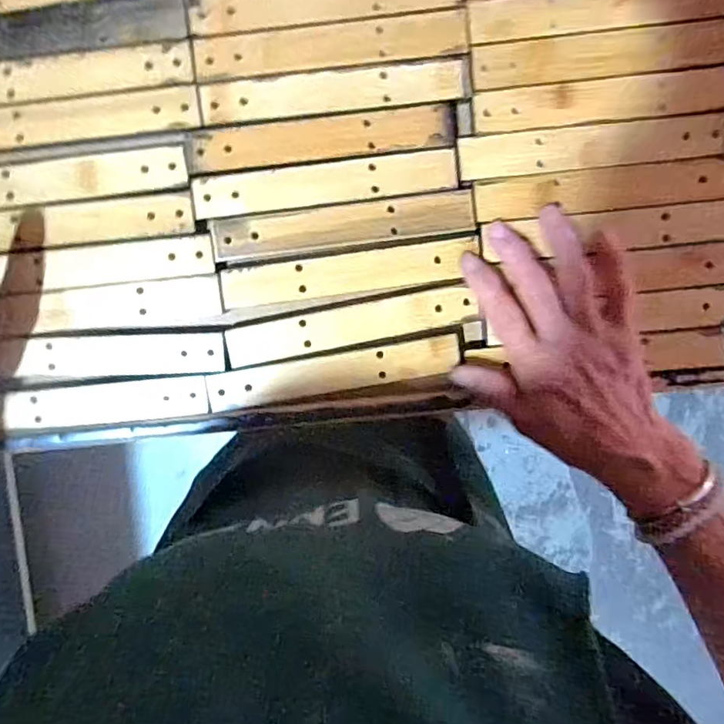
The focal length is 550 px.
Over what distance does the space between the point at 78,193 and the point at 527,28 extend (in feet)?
1.061

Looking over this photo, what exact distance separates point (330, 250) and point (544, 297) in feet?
0.490

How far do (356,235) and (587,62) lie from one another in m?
0.190

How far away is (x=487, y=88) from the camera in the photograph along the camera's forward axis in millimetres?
362

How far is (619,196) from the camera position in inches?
14.73

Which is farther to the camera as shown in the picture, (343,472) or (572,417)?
(343,472)

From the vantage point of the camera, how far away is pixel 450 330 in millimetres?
389

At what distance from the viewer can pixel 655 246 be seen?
378mm

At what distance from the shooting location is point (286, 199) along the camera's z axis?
375 mm

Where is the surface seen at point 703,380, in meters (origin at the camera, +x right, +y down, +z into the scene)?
(0.243, 0.012, 0.399)

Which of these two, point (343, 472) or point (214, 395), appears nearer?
point (214, 395)

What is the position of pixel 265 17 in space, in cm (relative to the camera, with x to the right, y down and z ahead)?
(-6.5, -23.0, 35.4)

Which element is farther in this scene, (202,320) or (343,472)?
(343,472)

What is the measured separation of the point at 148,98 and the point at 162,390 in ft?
0.664

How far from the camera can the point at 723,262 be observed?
38.3 centimetres

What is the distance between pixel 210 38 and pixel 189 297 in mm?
175

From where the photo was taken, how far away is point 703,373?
39.7 cm

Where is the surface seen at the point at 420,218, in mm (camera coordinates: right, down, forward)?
(40, -100, 376)

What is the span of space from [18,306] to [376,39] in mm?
312

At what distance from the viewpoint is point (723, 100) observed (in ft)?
1.200

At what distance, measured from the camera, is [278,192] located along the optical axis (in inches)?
14.70
